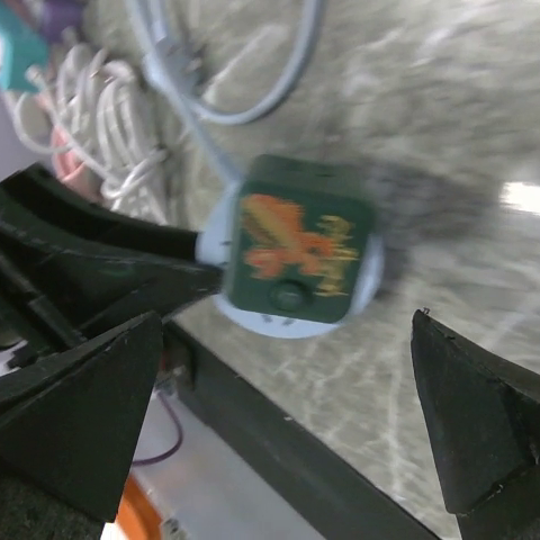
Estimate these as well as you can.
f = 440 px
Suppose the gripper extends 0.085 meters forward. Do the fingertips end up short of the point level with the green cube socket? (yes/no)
No
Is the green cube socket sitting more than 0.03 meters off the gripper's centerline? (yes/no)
No
